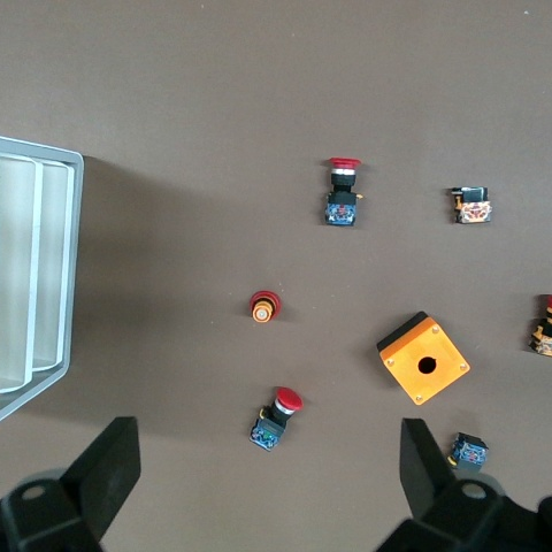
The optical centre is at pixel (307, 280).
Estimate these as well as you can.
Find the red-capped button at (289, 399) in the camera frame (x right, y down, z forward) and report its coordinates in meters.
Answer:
-0.023, 0.152, 0.573
